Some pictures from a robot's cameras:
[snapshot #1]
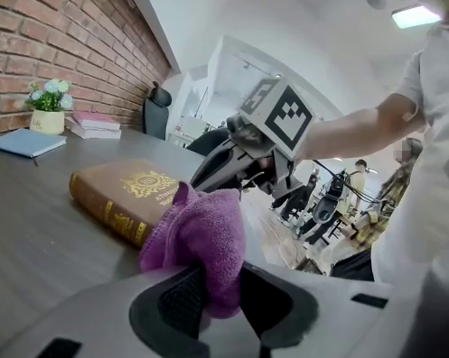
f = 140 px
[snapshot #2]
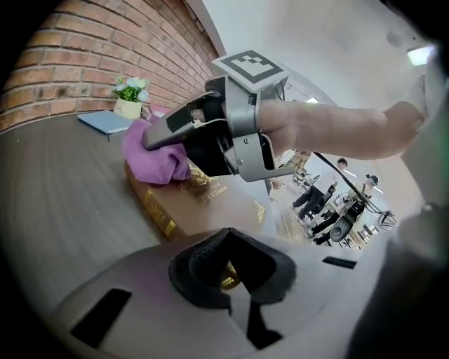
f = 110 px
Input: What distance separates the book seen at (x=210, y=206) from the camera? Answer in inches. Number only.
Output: 5.4
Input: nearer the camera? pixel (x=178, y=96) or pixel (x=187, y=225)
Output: pixel (x=187, y=225)
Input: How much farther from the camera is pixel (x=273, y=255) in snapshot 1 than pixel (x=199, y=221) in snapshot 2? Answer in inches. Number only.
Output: 56.2
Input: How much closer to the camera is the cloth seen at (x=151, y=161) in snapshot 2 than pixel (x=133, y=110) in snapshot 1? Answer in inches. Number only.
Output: 32.0
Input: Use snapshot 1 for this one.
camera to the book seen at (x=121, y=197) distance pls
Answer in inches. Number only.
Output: 5.3
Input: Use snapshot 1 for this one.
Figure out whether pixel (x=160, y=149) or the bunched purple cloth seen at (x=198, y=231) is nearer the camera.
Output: bunched purple cloth seen at (x=198, y=231)
